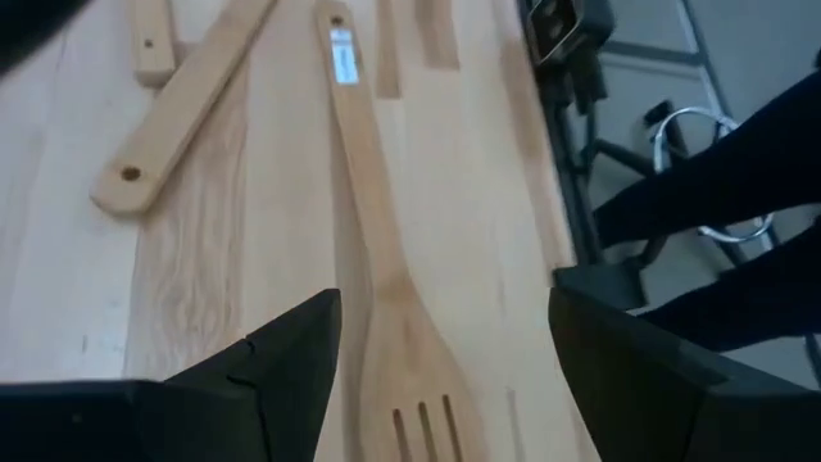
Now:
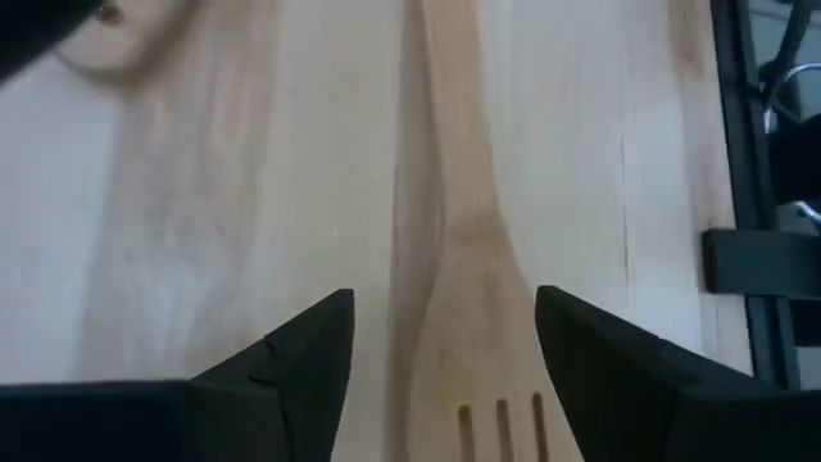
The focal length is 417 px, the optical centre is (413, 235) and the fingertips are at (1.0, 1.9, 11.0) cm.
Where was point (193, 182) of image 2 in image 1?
[192, 280]
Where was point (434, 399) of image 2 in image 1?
[376, 406]
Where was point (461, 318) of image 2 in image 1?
[390, 353]
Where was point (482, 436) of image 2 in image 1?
[410, 429]
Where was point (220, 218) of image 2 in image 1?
[213, 304]
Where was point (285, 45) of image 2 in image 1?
[252, 174]
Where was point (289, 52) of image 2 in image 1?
[255, 179]
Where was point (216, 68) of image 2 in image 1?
[204, 196]
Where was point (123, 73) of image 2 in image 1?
[142, 210]
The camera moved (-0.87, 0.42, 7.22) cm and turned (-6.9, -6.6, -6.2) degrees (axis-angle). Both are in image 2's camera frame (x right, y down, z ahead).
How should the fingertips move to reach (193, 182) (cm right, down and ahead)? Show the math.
Match in image 1: (192, 280)
Lens distortion: small
Corrected for the turn = (192, 280) rotated by (6.9, 6.6, 6.2) degrees = (250, 208)
Shift in x = 250 - 193 = 57 px
Pixels from centre = 250 - 413 = -163 px
Depth = (focal length * move right - pixels from centre * move ahead) / shift = (417 * (-0.87) - (-163) * 7.22) / 57 = (-362.79 - (-1176.86)) / 57 = 814.07 / 57 = 14.3 cm
Right of the camera = (x - centre x) * depth / focal length = (193 - 413) * 14.3 / 417 = -7.5 cm
Down from the camera = (y - centre y) * depth / focal length = (182 - 235) * 14.3 / 417 = -1.8 cm
Offset = (right, down, depth) - fingertips = (-7.5, -1.8, 14.3) - (1.0, 1.9, 11.0) = (-8.5, -3.7, 3.3) cm
Is that point where the fingertips would close? no
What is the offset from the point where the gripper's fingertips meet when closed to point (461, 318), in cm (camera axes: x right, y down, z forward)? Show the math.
Match in image 1: (390, 353)
Lens distortion: small
Corrected for the turn = (390, 353) rotated by (6.9, 6.6, 6.2) degrees = (428, 300)
Shift in x = 428 - 461 = -33 px
Pixels from centre = 428 - 413 = 15 px
Depth = (focal length * move right - pixels from centre * move ahead) / shift = (417 * (-0.87) - 15 * 7.22) / (-33) = (-362.79 - 108.3) / (-33) = -471.09 / (-33) = 14.3 cm
Right of the camera = (x - centre x) * depth / focal length = (461 - 413) * 14.3 / 417 = 1.6 cm
Down from the camera = (y - centre y) * depth / focal length = (318 - 235) * 14.3 / 417 = 2.8 cm
Offset = (right, down, depth) - fingertips = (1.6, 2.8, 14.3) - (1.0, 1.9, 11.0) = (0.6, 0.9, 3.3) cm
Is that point where the fingertips would close? no
